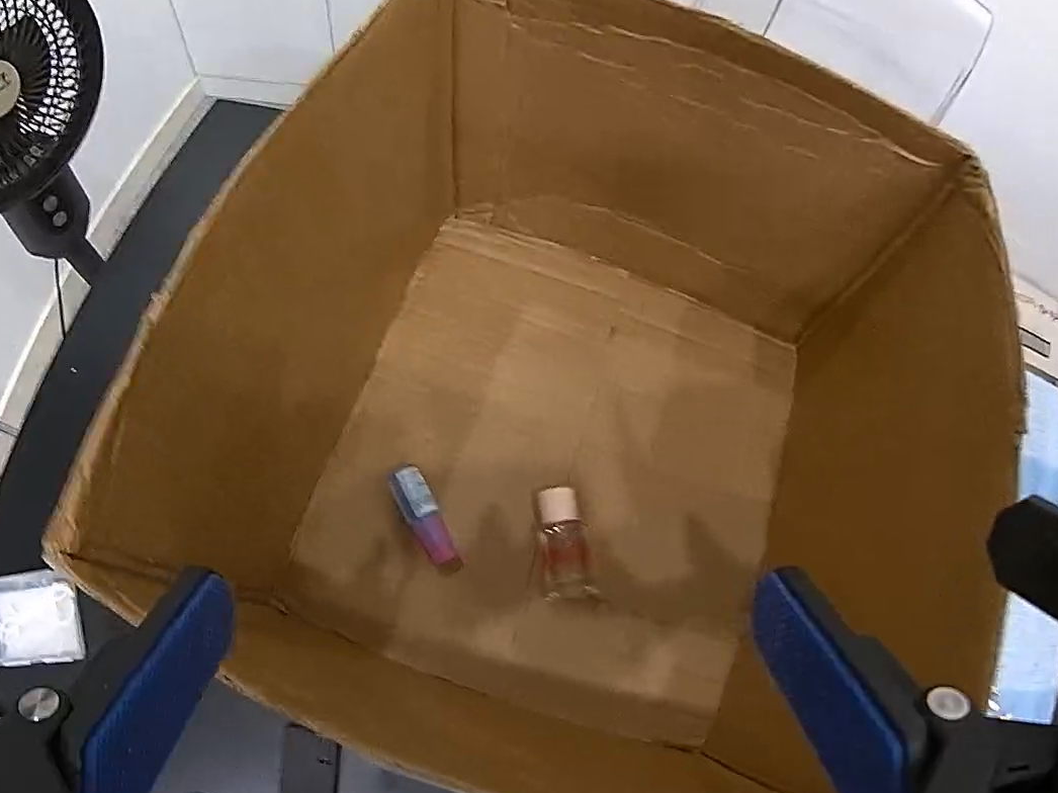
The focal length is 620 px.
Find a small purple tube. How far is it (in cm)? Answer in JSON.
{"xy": [414, 501], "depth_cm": 33.0}
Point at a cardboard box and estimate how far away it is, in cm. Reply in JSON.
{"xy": [559, 232], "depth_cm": 40.4}
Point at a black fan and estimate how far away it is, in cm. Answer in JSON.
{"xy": [3, 150], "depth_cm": 39.1}
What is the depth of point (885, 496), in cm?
23.5
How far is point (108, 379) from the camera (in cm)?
37.5
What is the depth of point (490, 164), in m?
0.370
